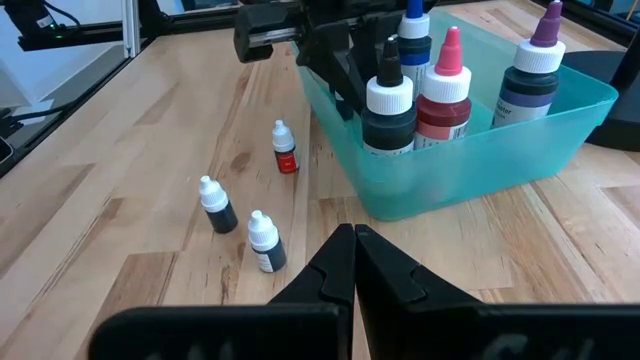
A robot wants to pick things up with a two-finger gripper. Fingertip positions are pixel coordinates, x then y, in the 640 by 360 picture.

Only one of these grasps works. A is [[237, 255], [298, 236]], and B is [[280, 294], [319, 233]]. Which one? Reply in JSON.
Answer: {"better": "A", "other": "misses"}

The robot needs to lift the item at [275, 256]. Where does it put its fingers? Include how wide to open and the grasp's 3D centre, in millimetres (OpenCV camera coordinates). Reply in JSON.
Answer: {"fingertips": [[239, 263], [297, 240]], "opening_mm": 40, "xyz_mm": [-37, 46, 212]}

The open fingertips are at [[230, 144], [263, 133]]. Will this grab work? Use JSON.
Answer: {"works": false, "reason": "misses"}

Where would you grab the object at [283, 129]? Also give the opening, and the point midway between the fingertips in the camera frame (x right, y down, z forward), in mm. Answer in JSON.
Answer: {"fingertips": [[268, 160], [303, 148]], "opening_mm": 33, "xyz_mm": [-34, -24, 285]}

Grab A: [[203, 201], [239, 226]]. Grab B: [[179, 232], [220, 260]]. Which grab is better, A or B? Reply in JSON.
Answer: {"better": "A", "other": "misses"}

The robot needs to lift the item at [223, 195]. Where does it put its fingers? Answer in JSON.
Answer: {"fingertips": [[195, 224], [245, 201]]}

